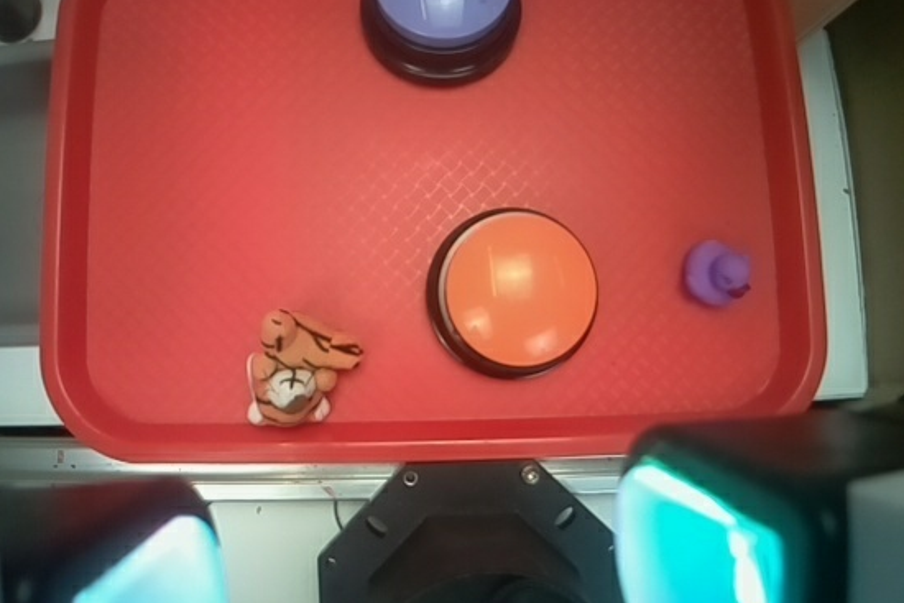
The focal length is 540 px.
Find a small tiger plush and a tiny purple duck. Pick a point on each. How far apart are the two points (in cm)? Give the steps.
Small tiger plush: at (299, 368), depth ≈ 26.6 cm
Tiny purple duck: at (717, 273), depth ≈ 27.7 cm
Gap across the image ≈ 21.9 cm
Depth gap = 27.7 - 26.6 = 1.1 cm
Straight-line distance = √(gap across the image² + depth gap²) = √(21.9² + 1.1²) = 21.9 cm
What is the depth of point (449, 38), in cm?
26.2
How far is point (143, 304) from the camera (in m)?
0.284
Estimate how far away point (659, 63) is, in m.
0.298
